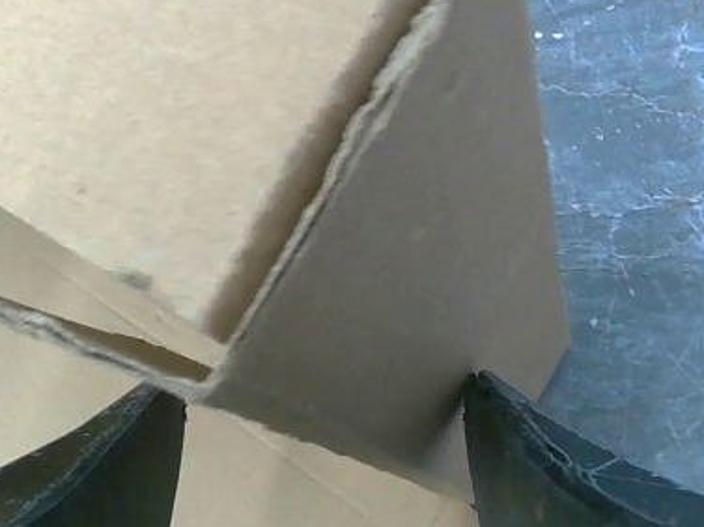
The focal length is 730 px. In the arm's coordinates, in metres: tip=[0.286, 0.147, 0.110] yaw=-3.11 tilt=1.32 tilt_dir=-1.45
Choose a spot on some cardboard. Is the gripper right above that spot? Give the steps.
Cardboard: pixel (269, 122)
Going straight down, the gripper lands at: (321, 389)
Offset right in the image ~ 0.019 m, after correcting for the viewing angle (in raw pixels, the point is left of the landing spot)
Offset up in the image ~ 0.003 m
Image right, in the arm's axes = (cos(yaw), sin(yaw)) = (cos(-3.11), sin(-3.11)) = (-1.000, -0.032)
Image up, in the arm's axes = (-sin(yaw), cos(yaw)) = (0.032, -1.000)
Move = offset right * image right + offset up * image up = 0.019 * (-1.000, -0.032) + 0.003 * (0.032, -1.000) = (-0.019, -0.004) m
Goal = tip + move = (0.286, 0.147) + (-0.019, -0.004) = (0.267, 0.143) m
Length of the move = sqrt((-0.019)**2 + (-0.004)**2) = 0.019 m
Lined up (within 0.02 m)? 0.019 < 0.02, so yes
